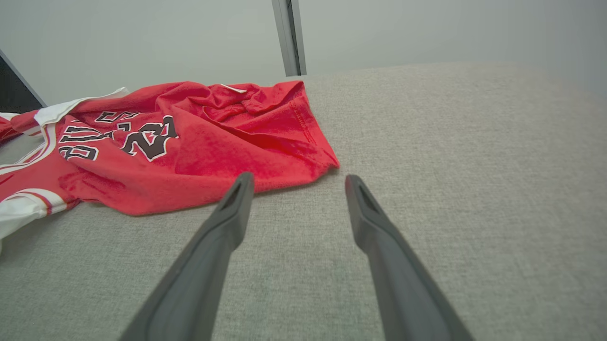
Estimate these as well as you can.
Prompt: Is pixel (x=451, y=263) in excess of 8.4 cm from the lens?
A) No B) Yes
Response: B)

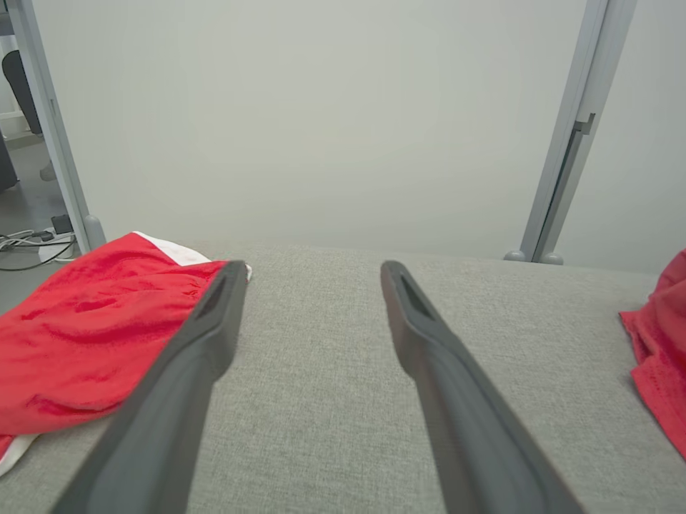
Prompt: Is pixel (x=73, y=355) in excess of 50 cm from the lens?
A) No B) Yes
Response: A)

